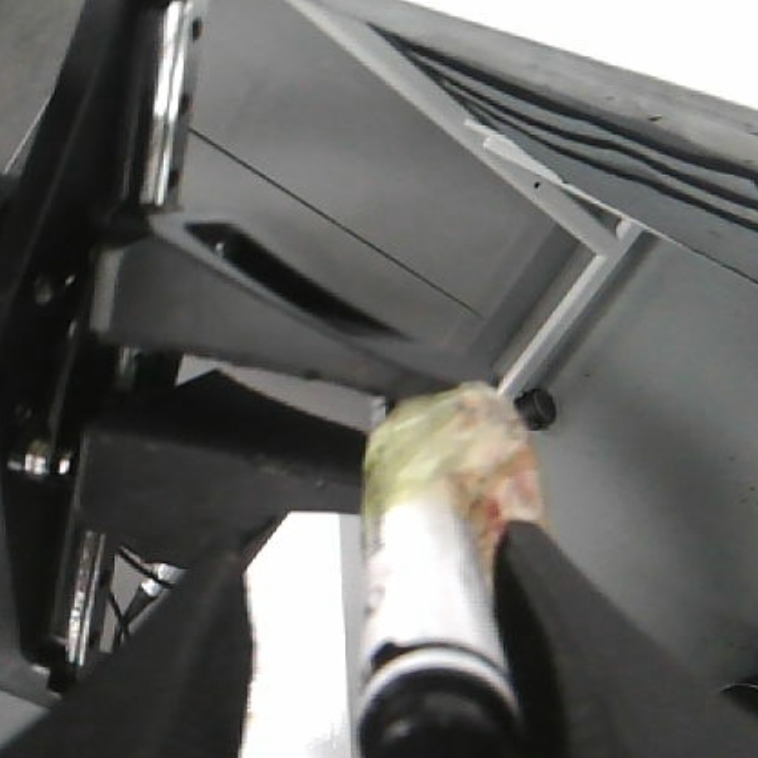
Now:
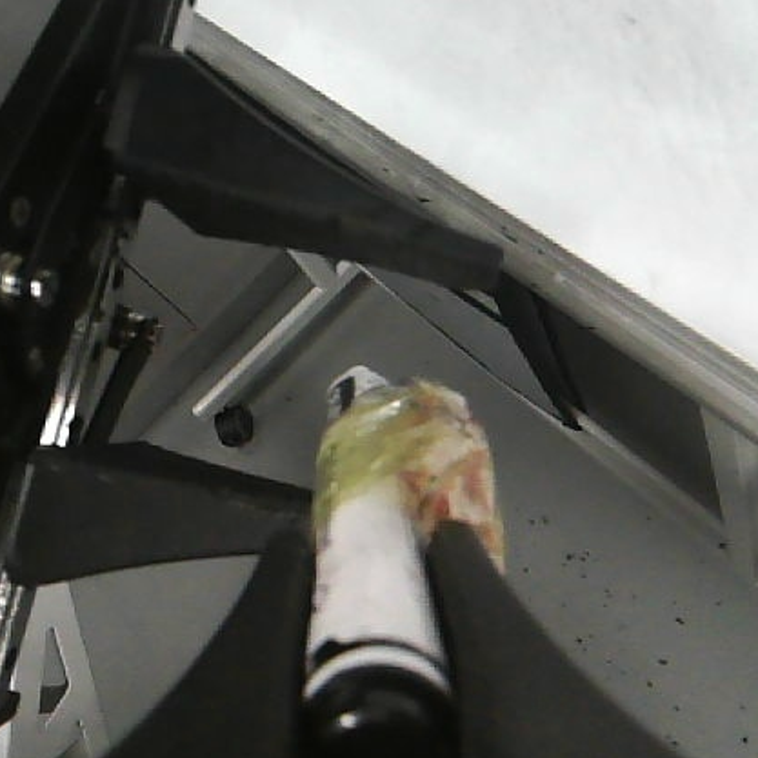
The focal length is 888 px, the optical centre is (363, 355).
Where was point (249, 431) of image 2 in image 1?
[552, 413]
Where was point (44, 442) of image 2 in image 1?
moved
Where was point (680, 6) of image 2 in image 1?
out of view
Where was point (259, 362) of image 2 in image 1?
[550, 342]
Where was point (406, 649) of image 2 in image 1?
moved
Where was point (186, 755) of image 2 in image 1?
on the gripper
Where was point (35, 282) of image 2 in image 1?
moved
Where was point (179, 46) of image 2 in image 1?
moved
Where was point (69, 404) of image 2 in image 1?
moved
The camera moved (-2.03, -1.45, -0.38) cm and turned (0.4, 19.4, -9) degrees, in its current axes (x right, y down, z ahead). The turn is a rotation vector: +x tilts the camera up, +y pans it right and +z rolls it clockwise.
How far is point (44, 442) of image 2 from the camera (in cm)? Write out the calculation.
Match in image 1: it moved, so can't triangulate
Depth by eye ≈ 18.4 cm
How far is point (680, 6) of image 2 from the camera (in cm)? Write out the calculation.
Match in image 1: out of view, so can't triangulate
Depth by eye ≈ 25.5 cm
